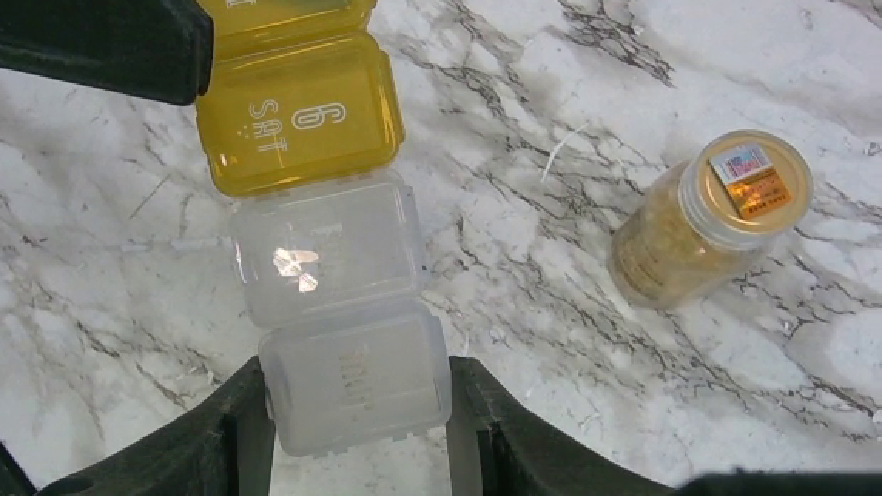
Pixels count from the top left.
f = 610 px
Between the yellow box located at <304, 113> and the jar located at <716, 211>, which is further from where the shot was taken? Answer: The jar.
